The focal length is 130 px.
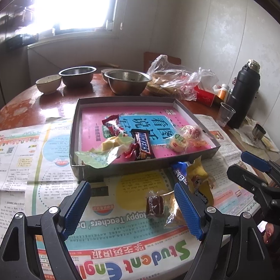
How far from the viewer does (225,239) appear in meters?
0.141

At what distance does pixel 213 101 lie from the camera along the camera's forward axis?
0.570 meters

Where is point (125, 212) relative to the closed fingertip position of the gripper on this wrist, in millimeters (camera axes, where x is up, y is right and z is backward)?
(-59, -14, -38)

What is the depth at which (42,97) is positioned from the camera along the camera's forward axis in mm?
387

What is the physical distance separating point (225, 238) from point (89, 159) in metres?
0.264

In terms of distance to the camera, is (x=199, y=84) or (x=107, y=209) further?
(x=199, y=84)

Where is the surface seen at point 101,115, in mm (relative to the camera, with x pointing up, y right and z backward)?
(61, -96, -317)

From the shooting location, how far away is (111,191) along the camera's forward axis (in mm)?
187

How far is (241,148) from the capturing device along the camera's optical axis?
350 millimetres

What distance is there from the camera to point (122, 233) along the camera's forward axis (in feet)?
0.470

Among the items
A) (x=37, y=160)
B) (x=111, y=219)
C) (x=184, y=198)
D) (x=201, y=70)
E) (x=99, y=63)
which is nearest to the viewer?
(x=184, y=198)

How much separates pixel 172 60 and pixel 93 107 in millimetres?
1189

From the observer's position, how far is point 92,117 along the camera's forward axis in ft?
0.999

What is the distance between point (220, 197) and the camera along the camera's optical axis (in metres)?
0.207

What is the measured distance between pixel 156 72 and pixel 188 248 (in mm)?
523

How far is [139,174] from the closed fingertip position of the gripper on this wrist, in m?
0.095

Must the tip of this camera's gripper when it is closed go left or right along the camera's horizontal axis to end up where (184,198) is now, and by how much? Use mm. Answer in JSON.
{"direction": "right", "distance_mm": 40}

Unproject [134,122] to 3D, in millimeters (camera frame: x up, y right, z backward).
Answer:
(43, -14, -318)

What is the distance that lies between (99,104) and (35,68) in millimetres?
1193

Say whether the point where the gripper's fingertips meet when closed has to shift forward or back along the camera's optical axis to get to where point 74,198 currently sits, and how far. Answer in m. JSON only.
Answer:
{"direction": "back", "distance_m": 0.047}

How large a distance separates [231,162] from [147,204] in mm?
264

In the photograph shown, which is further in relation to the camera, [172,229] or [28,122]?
[28,122]

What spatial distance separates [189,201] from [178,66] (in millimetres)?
514

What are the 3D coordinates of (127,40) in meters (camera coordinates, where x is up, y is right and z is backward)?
(1.012, -0.113, -1.073)

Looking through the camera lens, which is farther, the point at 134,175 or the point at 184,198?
the point at 134,175

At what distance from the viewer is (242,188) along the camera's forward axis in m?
0.228

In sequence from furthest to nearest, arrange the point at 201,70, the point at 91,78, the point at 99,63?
1. the point at 99,63
2. the point at 91,78
3. the point at 201,70
